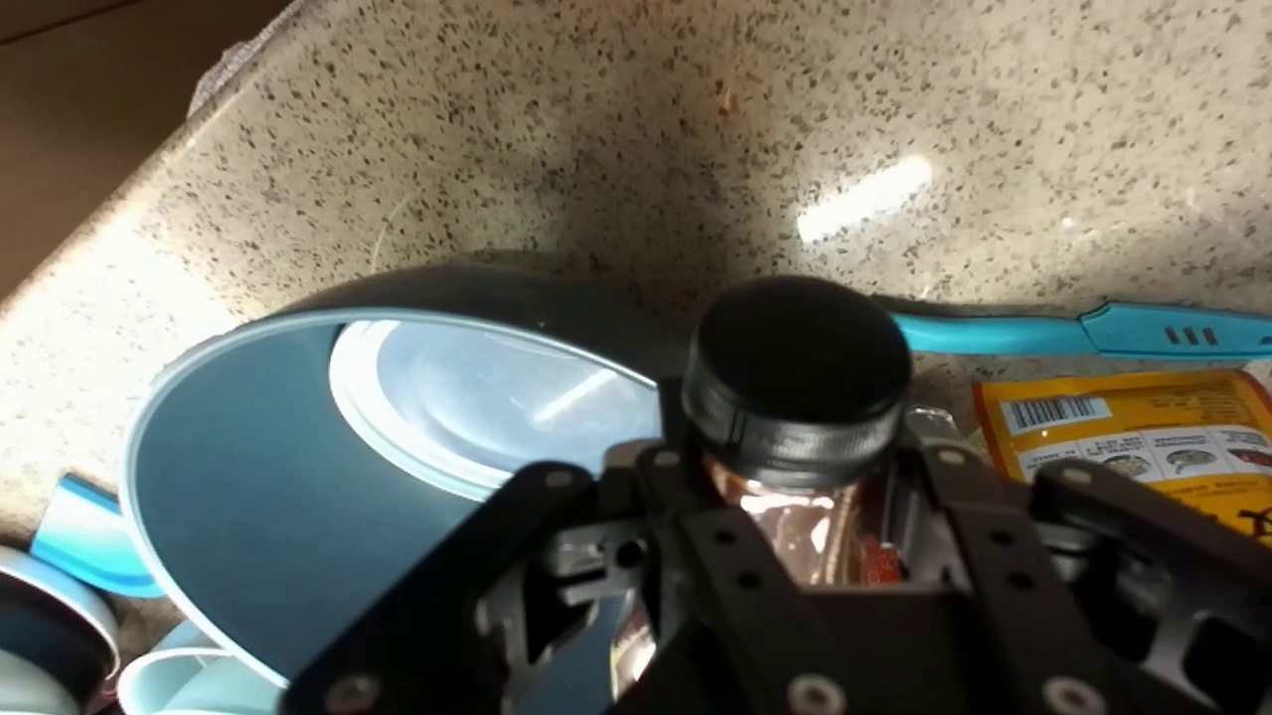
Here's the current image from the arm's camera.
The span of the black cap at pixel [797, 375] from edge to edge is 1.5 inches.
